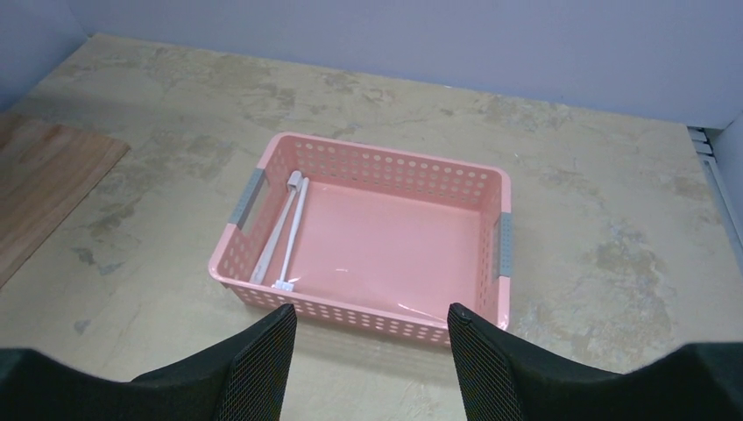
Input: From the tips of the fingers, how far forward along the approach axis is the tray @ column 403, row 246 (m)? Format: JSON
Output: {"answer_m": 0.251}
Input: The tray is on the left or the right of the end effector? Format: JSON
Output: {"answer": "right"}
